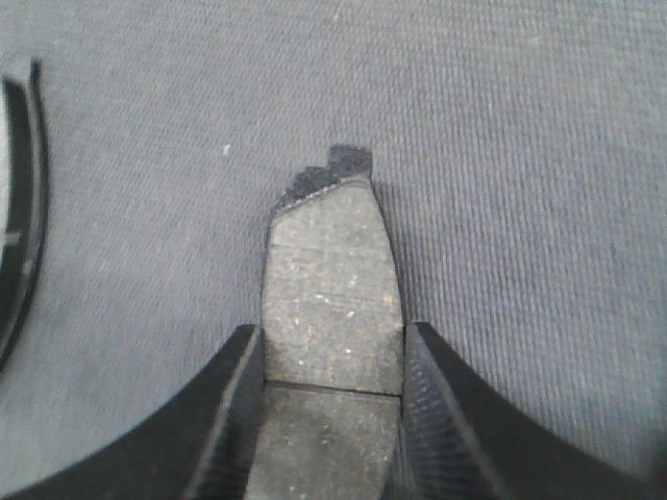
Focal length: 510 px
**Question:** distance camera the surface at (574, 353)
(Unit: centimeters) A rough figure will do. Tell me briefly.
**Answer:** The range from the camera to the surface at (574, 353) is 13 cm.

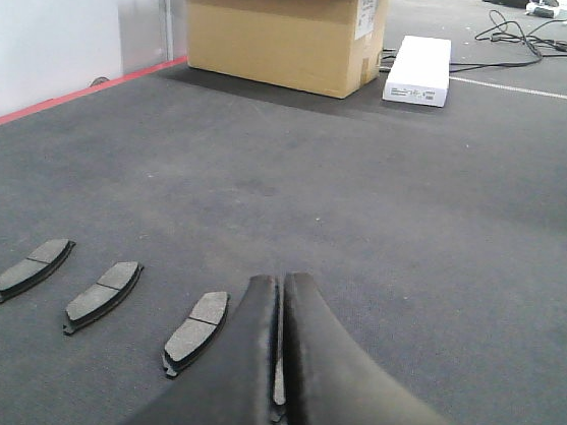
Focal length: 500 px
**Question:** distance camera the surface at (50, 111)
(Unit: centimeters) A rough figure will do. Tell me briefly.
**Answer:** The range from the camera to the surface at (50, 111) is 101 cm.

